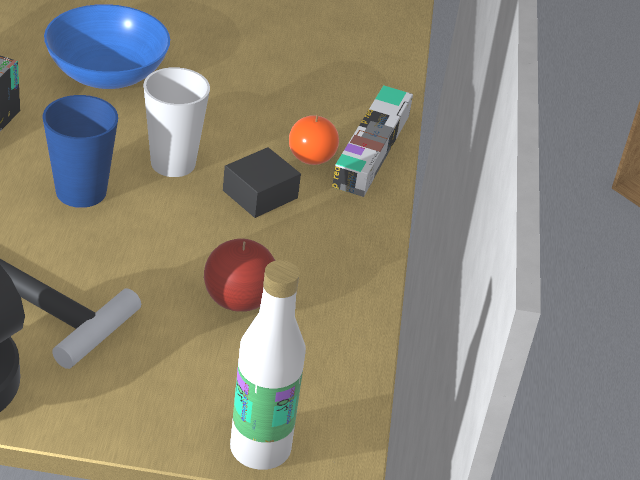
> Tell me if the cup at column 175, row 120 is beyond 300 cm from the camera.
no
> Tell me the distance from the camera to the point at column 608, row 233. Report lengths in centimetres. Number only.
309
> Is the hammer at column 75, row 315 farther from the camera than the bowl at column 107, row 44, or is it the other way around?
bowl
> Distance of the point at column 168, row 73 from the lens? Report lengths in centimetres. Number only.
158
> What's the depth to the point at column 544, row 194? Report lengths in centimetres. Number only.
317
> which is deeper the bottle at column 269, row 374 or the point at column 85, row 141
point at column 85, row 141
